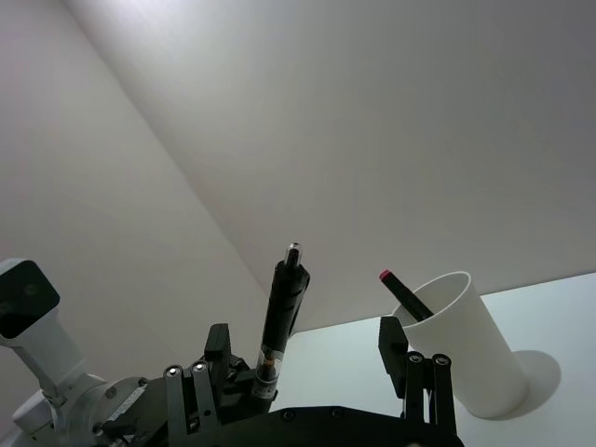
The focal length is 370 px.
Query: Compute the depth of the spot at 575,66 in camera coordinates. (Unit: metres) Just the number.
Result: 0.346
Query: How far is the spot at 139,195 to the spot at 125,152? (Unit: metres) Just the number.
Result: 0.121
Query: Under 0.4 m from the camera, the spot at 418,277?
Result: no
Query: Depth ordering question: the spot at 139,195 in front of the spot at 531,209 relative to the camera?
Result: no
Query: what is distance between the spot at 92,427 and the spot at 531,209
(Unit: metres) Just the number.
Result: 0.494
